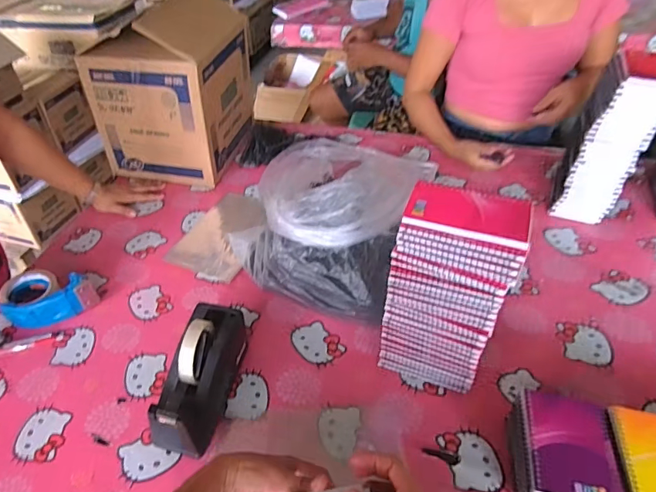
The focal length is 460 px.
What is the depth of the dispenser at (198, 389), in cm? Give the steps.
Edges: (233, 307), (168, 451)
Physical span ≈ 22.5 cm
Apparent span = √((233 − 168)² + (451 − 307)²) = 158 px
Depth = focal length × physical span ÷ apparent span = 460 × 22.5 ÷ 158 = 65.5 cm
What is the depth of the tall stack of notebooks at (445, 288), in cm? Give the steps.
Edges: (474, 191), (436, 387)
Physical span ≈ 27.0 cm
Apparent span = √((474 − 436)² + (387 − 191)²) = 200 px
Depth = focal length × physical span ÷ apparent span = 460 × 27.0 ÷ 200 = 62.1 cm
